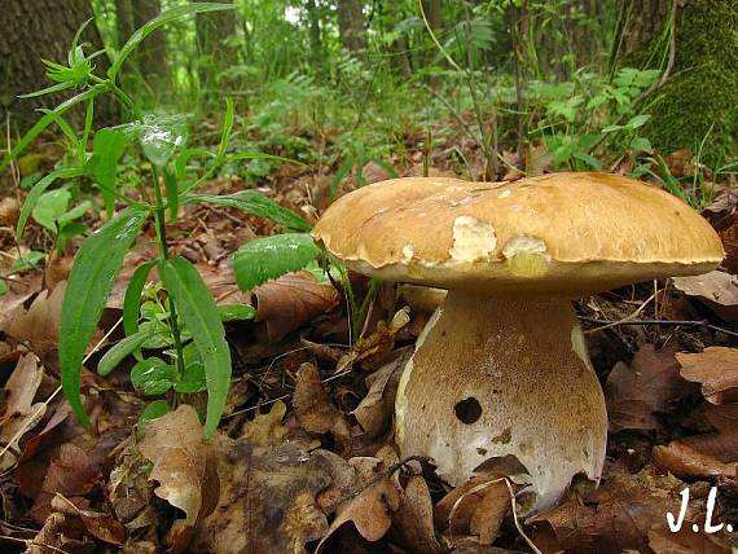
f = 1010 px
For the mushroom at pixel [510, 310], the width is 14.7 centimetres.
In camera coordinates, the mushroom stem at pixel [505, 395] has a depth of 38.8 centimetres.
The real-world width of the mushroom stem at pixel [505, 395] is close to 8.4 centimetres.
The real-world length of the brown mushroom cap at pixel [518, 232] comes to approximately 13.4 centimetres.
